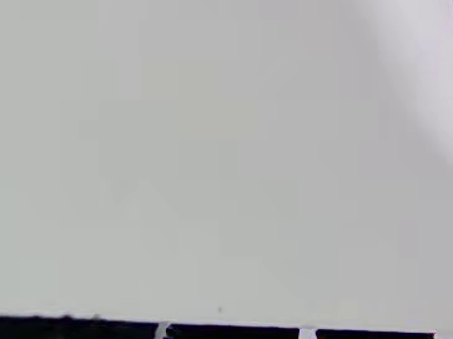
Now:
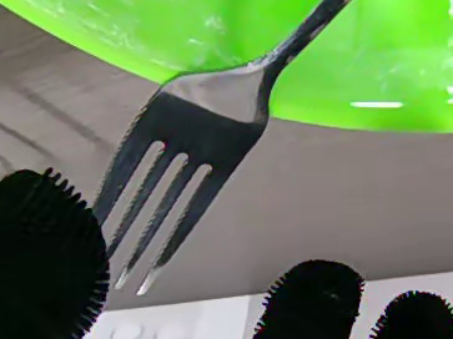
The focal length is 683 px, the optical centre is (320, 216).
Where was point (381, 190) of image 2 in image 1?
out of view
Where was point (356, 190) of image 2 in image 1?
out of view
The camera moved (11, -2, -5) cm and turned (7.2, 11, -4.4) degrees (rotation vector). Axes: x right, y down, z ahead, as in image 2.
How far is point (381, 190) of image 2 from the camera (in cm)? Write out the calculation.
Same point in image 1: out of view, so can't triangulate
Depth ~ 30.5 cm
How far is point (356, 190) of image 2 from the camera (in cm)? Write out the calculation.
Same point in image 1: out of view, so can't triangulate
Depth ~ 30.6 cm
